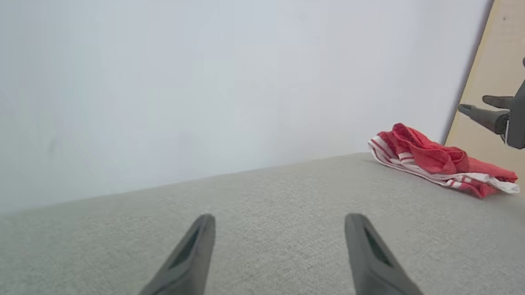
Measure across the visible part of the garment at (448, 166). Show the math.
Actual size ≈ 19.9 cm
Endpoints: (375, 136), (508, 192)
Apparent size = √((508 - 375)² + (192 - 136)²) = 144 px
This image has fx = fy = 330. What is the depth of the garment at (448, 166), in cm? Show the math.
Depth = focal length × actual size / apparent size = 330 × 19.9 / 144 = 45.6 cm
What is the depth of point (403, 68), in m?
0.738
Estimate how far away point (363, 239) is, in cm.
9.4
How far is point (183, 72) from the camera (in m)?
0.451
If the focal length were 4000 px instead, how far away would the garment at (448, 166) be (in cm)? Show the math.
Depth = focal length × actual size / apparent size = 4000 × 19.9 / 144 = 552.8 cm
